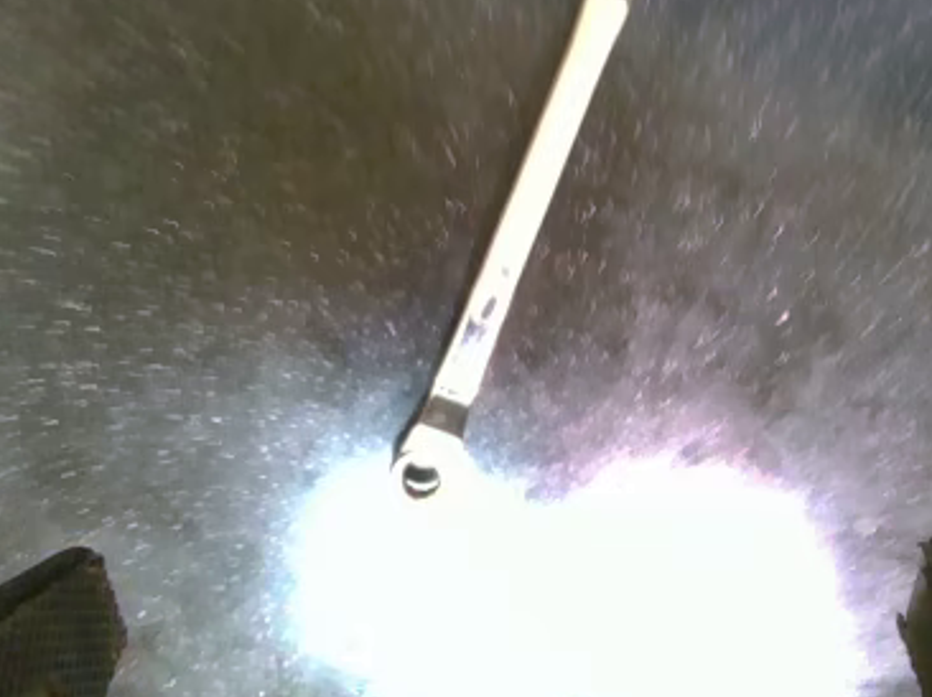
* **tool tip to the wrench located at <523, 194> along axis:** 7in
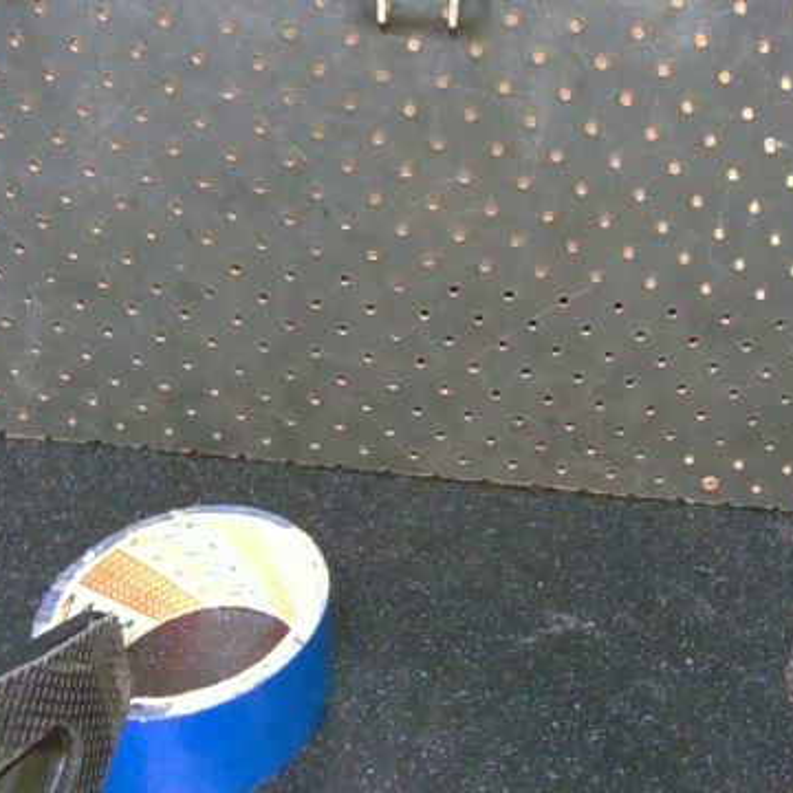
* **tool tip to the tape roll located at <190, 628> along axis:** 5in
